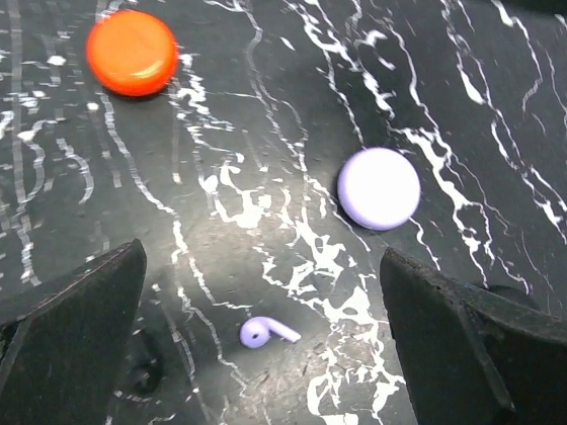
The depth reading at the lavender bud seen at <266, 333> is 215 mm.
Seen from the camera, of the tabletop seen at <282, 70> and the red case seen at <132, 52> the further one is the tabletop.
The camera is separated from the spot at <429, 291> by 105 mm.
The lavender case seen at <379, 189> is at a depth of 231 mm.
